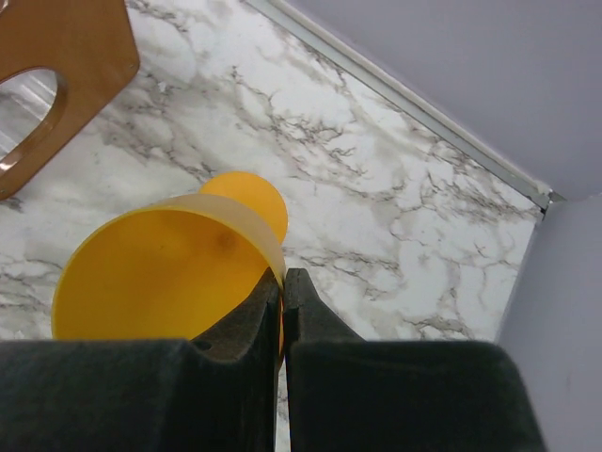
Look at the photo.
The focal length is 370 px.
Q1. I need to know which of point [182, 120] and point [169, 267] is farther from the camera.
[a] point [182, 120]
[b] point [169, 267]
A1. [a] point [182, 120]

Q2. What's the distance from my viewpoint to point [157, 79]?
[a] 11.2cm
[b] 39.7cm
[c] 26.1cm
[d] 17.1cm
A2. [b] 39.7cm

Q3. If you stretched a string from point [538, 96] straight to point [157, 79], how long would it be?
[a] 42.5cm
[b] 29.9cm
A3. [a] 42.5cm

